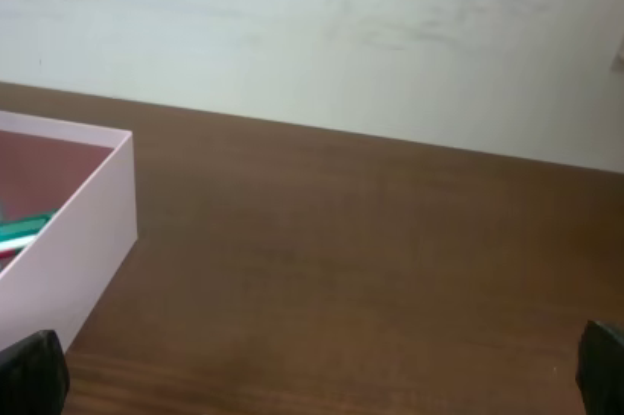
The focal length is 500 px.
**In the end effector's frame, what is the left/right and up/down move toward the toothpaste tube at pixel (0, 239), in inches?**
8.2 inches to the left and 4.2 inches down

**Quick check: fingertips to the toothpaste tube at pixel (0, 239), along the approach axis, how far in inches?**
8.4 inches

